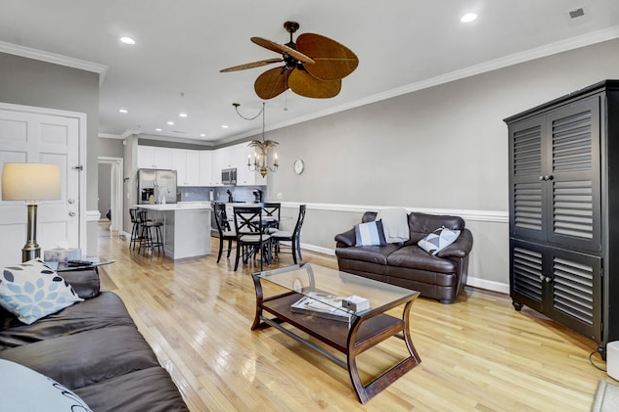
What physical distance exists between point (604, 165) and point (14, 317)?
3940 mm

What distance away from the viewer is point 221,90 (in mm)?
4808

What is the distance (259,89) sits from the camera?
3.11m

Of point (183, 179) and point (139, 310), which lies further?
point (183, 179)

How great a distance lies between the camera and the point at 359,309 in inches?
76.2

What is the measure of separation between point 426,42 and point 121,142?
8.17 meters

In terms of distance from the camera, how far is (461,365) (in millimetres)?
2179

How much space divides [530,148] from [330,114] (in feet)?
11.9

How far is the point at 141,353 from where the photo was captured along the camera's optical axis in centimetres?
145

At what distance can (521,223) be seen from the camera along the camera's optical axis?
3.02 meters

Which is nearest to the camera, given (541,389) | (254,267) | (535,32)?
(541,389)

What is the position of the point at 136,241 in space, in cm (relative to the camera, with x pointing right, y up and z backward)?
(-382, -78, -681)

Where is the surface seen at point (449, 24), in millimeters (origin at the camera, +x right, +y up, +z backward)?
(1332, 1724, -2924)

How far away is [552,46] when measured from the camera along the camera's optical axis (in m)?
3.26

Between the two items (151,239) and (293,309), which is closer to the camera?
(293,309)

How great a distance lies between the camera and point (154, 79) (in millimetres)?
4359

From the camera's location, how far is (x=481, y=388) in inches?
76.1

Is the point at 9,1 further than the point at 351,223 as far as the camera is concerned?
No

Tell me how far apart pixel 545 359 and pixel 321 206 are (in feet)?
13.9

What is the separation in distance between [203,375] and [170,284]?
230cm

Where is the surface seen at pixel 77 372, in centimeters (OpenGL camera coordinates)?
(-93, -67, -124)

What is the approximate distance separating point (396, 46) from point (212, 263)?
4.18m

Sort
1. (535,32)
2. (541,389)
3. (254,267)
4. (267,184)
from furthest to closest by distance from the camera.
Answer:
(267,184)
(254,267)
(535,32)
(541,389)
